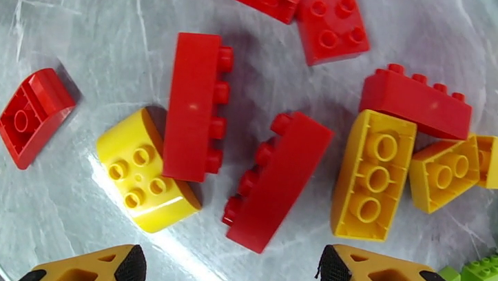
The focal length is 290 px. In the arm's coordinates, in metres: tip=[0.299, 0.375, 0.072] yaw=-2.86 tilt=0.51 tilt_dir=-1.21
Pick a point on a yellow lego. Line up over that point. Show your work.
Yellow lego: at (158, 201)
Going straight down, the gripper lands at: (239, 230)
Offset right in the picture ≈ -0.040 m
Offset up in the picture ≈ 0.009 m
Picture right, in the arm's axes = (cos(yaw), sin(yaw)) = (cos(-2.86), sin(-2.86)) = (-0.961, -0.278)
Picture up, in the arm's axes = (-sin(yaw), cos(yaw)) = (0.278, -0.961)
Move = offset right · picture right + offset up · picture up = -0.040 · (-0.961, -0.278) + 0.009 · (0.278, -0.961) = (0.041, 0.002) m
Target = tip + move = (0.299, 0.375) + (0.041, 0.002) = (0.340, 0.377) m
Distance to move = √(0.041² + 0.002²) = 0.041 m
Lined up already (within 0.02 m)? 0.041 ≥ 0.02, so no
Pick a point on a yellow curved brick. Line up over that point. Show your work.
Yellow curved brick: at (445, 168)
Going straight down, the gripper lands at: (239, 230)
Offset right in the picture ≈ 0.116 m
Offset up in the picture ≈ 0.020 m
Picture right, in the arm's axes = (cos(yaw), sin(yaw)) = (cos(-2.86), sin(-2.86)) = (-0.961, -0.278)
Picture up, in the arm's axes = (-sin(yaw), cos(yaw)) = (0.278, -0.961)
Move = offset right · picture right + offset up · picture up = 0.116 · (-0.961, -0.278) + 0.020 · (0.278, -0.961) = (-0.106, -0.051) m
Target = tip + move = (0.299, 0.375) + (-0.106, -0.051) = (0.193, 0.324) m
Distance to move = √((-0.106)² + (-0.051)²) = 0.118 m
Lined up already (within 0.02 m)? 0.118 ≥ 0.02, so no
